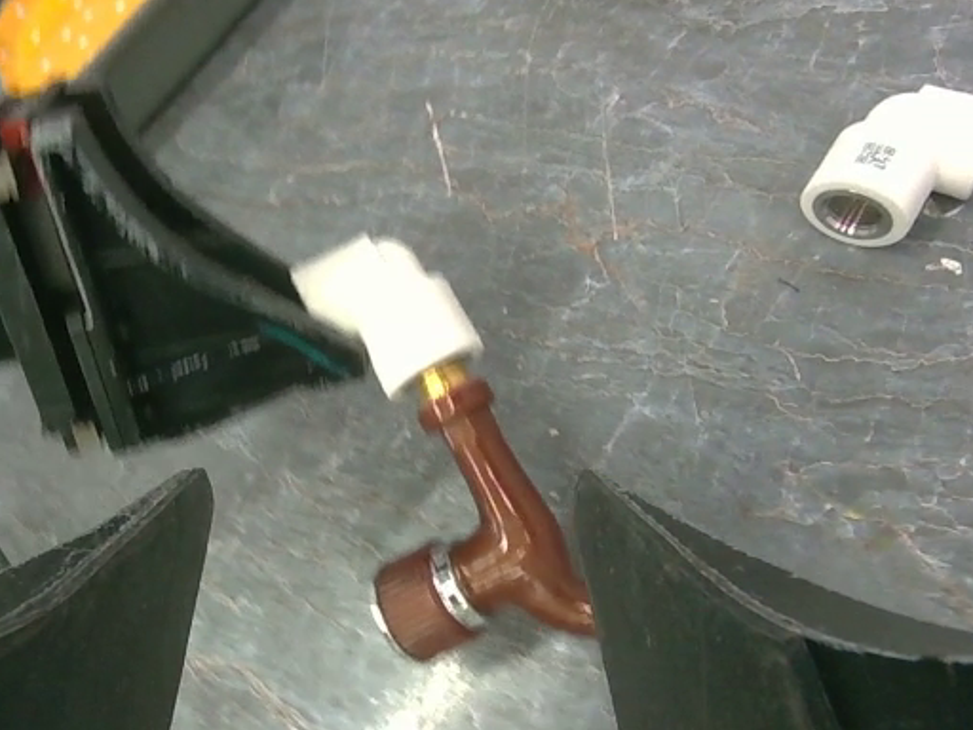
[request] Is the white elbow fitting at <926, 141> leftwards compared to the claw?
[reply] no
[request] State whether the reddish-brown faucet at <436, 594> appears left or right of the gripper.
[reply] right
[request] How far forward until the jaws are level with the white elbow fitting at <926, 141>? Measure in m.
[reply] about 0.15 m
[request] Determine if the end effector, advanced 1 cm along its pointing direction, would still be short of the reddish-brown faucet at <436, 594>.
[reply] yes
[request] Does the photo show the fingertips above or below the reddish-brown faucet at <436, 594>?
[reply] above
